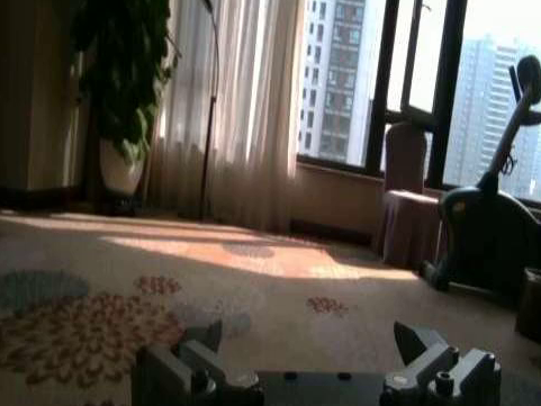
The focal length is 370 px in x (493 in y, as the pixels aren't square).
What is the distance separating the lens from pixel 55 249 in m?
1.89

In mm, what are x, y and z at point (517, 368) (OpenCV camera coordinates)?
(1032, 518, 1443)

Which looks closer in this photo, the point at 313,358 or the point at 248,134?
the point at 313,358

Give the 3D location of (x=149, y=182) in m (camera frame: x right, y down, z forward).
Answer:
(-1.121, -0.142, 3.420)

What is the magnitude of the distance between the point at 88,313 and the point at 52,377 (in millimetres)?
363

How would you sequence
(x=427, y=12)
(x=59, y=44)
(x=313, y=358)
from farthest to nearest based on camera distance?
(x=427, y=12)
(x=59, y=44)
(x=313, y=358)

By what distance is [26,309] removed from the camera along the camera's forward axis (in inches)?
50.43

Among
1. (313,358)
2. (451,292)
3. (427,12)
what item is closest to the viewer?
(313,358)

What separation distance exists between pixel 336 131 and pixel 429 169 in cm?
91.8

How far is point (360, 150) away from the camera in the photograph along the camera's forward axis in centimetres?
343.7

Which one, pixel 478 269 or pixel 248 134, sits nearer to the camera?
pixel 478 269

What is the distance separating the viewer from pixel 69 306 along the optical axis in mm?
1347

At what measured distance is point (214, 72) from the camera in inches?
127.00

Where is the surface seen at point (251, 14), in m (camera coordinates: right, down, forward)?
(-0.169, -1.270, 3.269)

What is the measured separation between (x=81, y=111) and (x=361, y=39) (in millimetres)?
2475

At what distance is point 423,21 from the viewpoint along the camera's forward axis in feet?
10.31

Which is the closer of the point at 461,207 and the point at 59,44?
the point at 461,207

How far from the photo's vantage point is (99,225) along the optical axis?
2430 mm

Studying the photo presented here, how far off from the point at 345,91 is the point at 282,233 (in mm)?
1185

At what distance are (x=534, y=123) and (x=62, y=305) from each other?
9.339ft

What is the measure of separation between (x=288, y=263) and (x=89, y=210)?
1.52m

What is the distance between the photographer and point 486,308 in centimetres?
212.5

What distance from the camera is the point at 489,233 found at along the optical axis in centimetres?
238.6
